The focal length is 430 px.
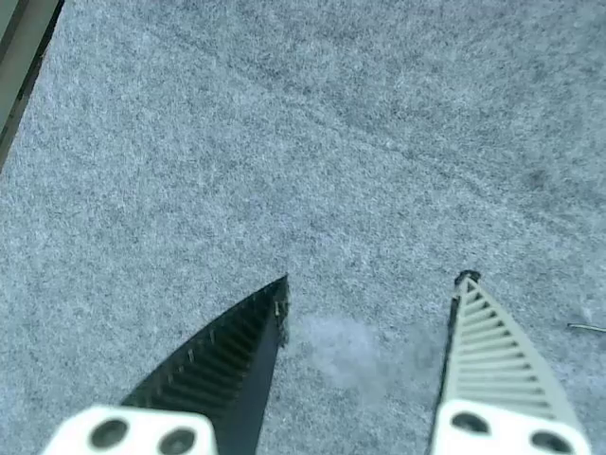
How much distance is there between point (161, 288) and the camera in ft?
0.755

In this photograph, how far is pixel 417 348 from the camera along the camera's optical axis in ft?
0.635

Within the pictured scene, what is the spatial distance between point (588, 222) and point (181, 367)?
0.166 meters

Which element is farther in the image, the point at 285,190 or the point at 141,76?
the point at 141,76

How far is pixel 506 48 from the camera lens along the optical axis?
18.1 centimetres

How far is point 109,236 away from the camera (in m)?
0.239

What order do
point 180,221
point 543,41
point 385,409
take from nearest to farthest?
point 543,41
point 385,409
point 180,221

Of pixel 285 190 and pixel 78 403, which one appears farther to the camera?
pixel 78 403

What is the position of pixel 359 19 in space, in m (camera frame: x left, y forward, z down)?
(-0.026, 0.198, -0.096)

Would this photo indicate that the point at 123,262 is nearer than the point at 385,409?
No

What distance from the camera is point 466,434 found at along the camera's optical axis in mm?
71

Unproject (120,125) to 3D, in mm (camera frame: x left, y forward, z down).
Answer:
(100, 236, -56)

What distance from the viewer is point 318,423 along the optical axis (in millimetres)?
207

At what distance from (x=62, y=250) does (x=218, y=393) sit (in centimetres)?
20.1

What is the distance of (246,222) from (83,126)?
0.113 m

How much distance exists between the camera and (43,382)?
0.830 feet

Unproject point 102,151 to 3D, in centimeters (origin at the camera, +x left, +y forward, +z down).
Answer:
(11.1, 24.0, -4.2)

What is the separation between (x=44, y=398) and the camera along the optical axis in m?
0.253

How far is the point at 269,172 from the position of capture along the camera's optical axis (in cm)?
21.2

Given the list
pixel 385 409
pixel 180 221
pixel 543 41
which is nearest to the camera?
pixel 543 41

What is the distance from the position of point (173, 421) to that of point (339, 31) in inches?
7.14

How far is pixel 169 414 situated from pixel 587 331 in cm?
17.1

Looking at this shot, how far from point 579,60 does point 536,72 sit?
0.054 feet
